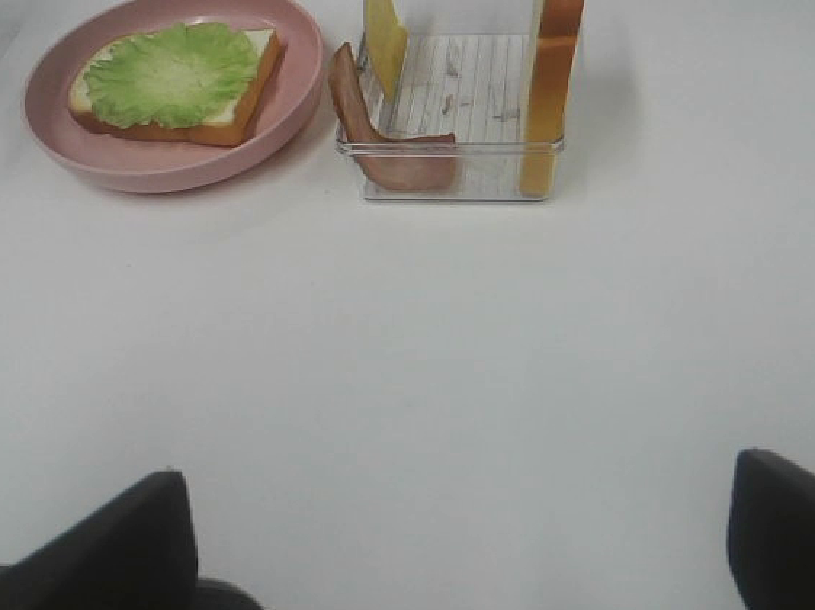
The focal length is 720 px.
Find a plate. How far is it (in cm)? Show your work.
Location: (106, 160)
Edge pixels: (25, 96), (318, 96)
Span in pixels = 318 - 25 = 293 px
Actual span ~ 19.4 cm
Depth = focal length * actual span / span in pixels = 720 * 19.4 / 293 = 47.7 cm
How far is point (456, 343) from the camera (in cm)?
38.8
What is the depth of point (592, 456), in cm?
34.7
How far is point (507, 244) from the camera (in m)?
0.425
